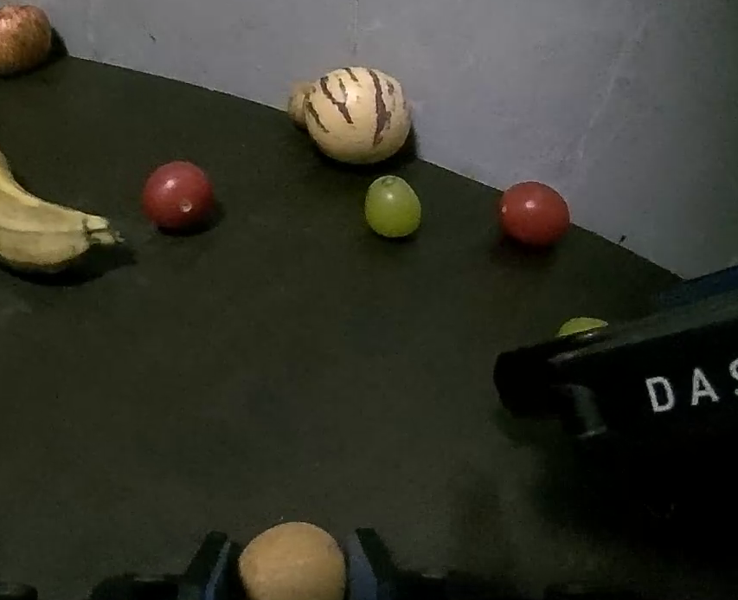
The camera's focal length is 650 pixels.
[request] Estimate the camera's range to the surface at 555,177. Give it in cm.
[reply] about 30.4 cm
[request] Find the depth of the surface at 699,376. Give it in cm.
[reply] about 8.6 cm
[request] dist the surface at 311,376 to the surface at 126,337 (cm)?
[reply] about 7.1 cm
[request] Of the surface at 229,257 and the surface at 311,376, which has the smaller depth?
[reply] the surface at 311,376
